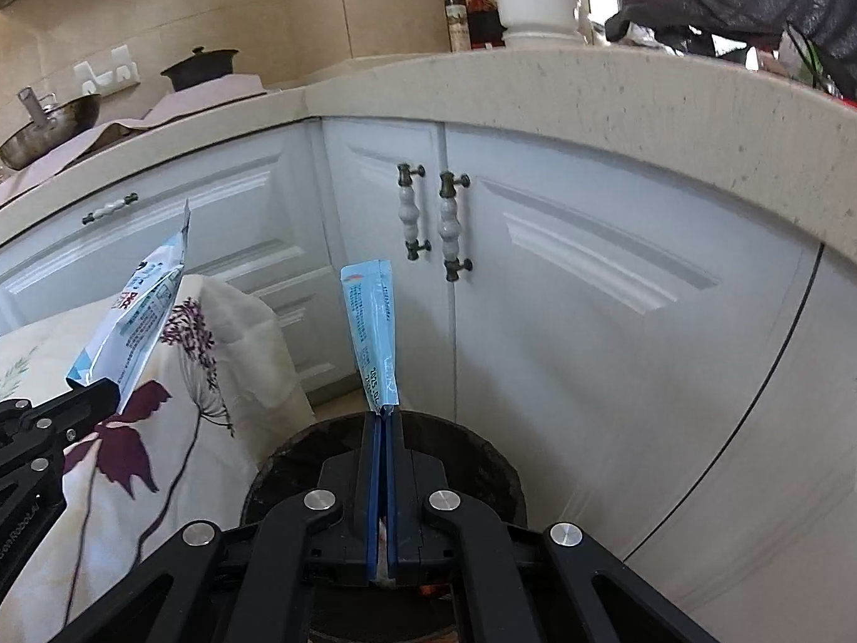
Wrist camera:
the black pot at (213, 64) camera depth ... 27 inches
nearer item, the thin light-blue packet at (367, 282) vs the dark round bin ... the thin light-blue packet
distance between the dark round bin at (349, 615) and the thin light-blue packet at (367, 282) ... 15 inches
